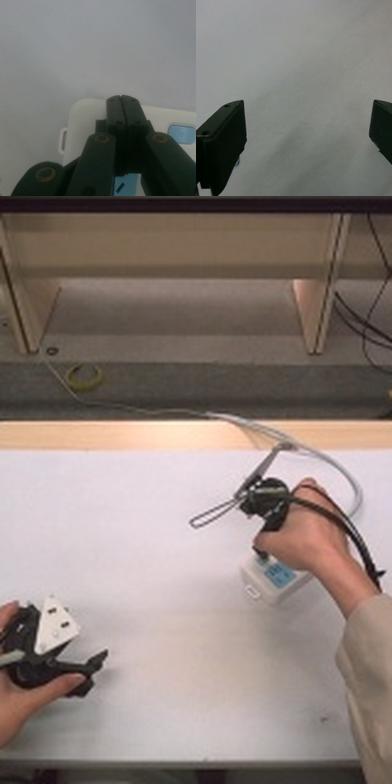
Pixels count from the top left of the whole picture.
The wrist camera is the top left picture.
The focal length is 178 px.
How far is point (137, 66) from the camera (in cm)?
14.5
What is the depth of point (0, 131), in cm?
14.4
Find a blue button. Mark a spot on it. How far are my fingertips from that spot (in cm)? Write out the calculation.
Where the fingertips would meet: at (119, 108), depth ~ 11.2 cm
Blue button: at (182, 134), depth ~ 11.6 cm
Forward = object depth - fingertip depth = 11.6 - 11.2 = 0.4 cm
Right of the fingertips ~ 4.2 cm
Down from the fingertips ~ 1.7 cm
Distance = sqrt(forward**2 + right**2 + down**2) = sqrt(0.4**2 + 4.2**2 + 1.7**2) = 4.5 cm
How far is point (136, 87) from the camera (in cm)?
14.5
